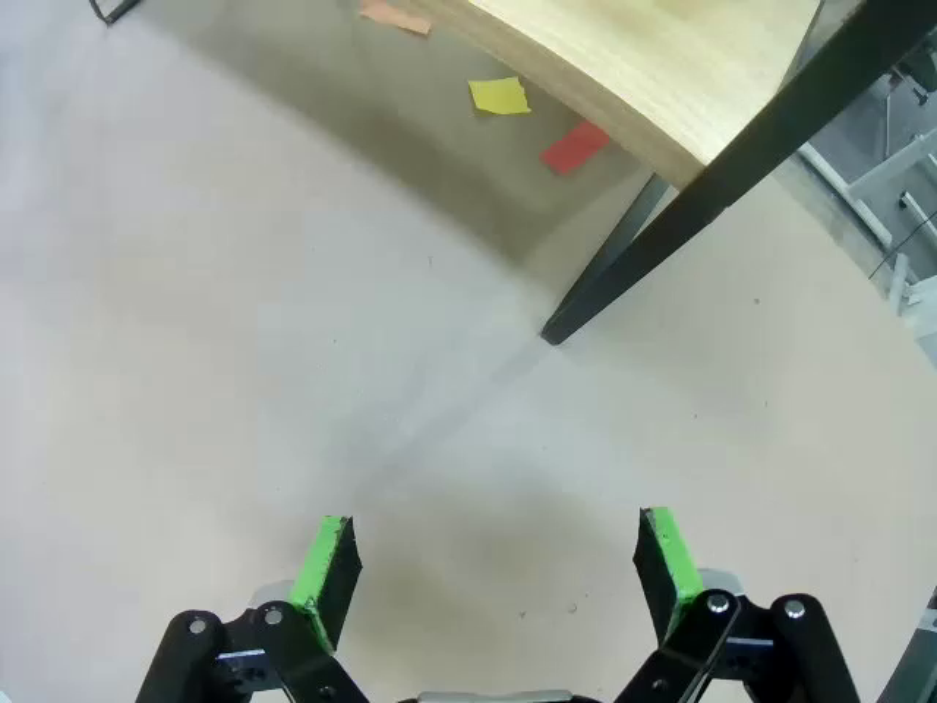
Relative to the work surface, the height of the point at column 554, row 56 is 15.8 cm.
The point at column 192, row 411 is 0.0 cm above the work surface.
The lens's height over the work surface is 25.4 cm.
